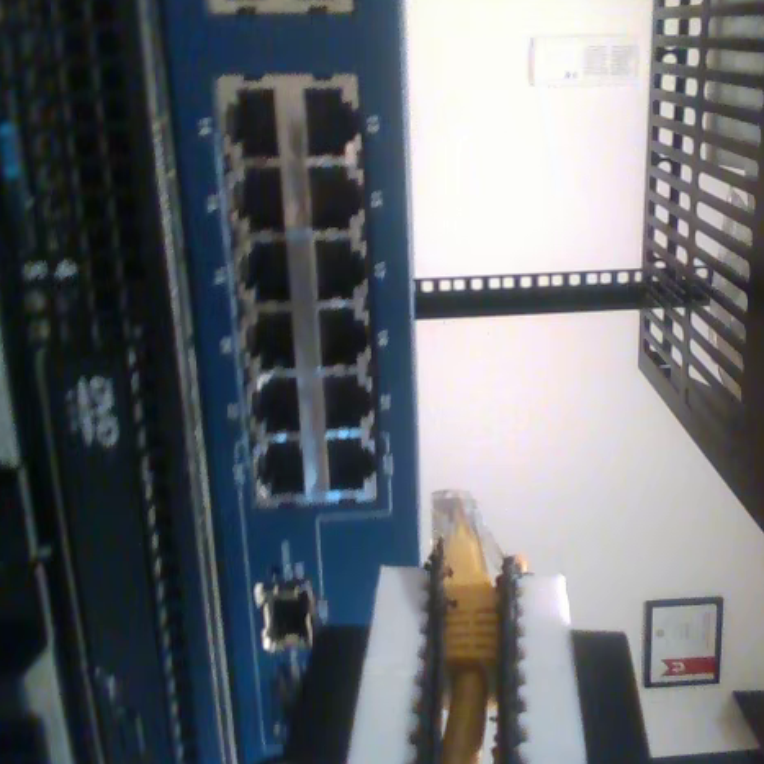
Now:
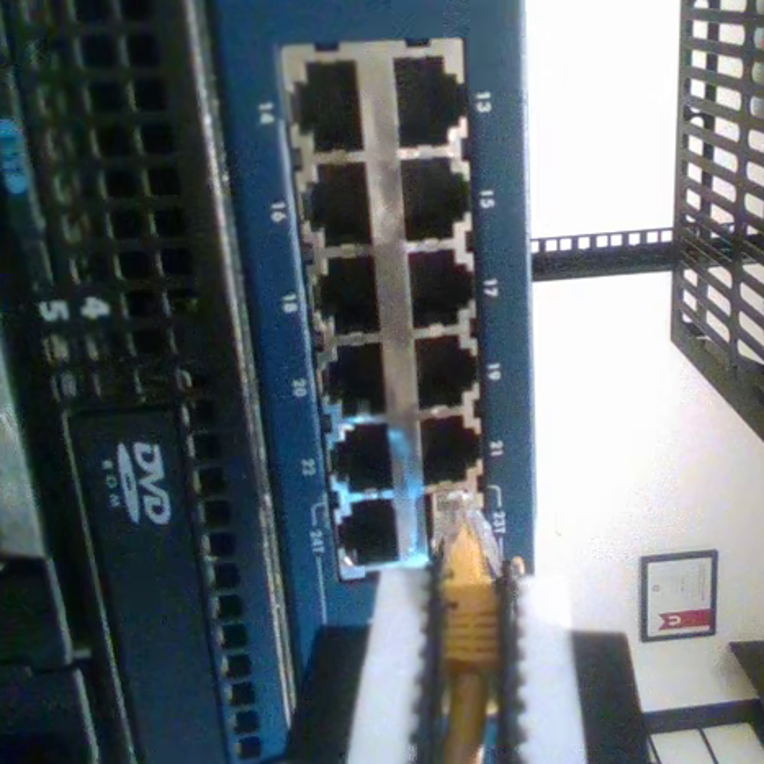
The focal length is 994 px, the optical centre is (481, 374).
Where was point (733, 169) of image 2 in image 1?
[688, 208]
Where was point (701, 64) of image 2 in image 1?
[668, 114]
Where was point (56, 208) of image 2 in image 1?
[41, 192]
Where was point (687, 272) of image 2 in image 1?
[656, 309]
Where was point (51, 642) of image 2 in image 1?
[19, 541]
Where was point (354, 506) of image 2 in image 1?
[269, 444]
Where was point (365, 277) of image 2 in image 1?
[279, 257]
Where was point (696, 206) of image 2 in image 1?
[663, 246]
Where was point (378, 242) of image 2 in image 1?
[290, 230]
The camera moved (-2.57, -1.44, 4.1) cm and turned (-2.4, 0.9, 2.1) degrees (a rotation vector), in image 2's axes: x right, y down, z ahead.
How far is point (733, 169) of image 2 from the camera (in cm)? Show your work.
Match in image 1: (688, 208)
Lens distortion: small
Without the rotation = (688, 208) rotated by (2.4, -0.9, -2.1) degrees = (666, 158)
Disparity in x = 666 - 733 = -67 px
Pixels from centre = 666 - 481 = 185 px
Depth = (focal length * move right - pixels from centre * move ahead) / disparity = (994 * (-2.57) - 185 * 4.1) / (-67) = (-2554.58 - 758.5) / (-67) = -3313.08 / (-67) = 49.4 cm
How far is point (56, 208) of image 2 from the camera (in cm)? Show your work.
Match in image 1: (41, 192)
Lens distortion: small
Without the rotation = (41, 192) rotated by (2.4, -0.9, -2.1) degrees = (11, 164)
Disparity in x = 11 - 56 = -45 px
Pixels from centre = 11 - 481 = -470 px
Depth = (focal length * move right - pixels from centre * move ahead) / disparity = (994 * (-2.57) - (-470) * 4.1) / (-45) = (-2554.58 - (-1927)) / (-45) = -627.58 / (-45) = 13.9 cm
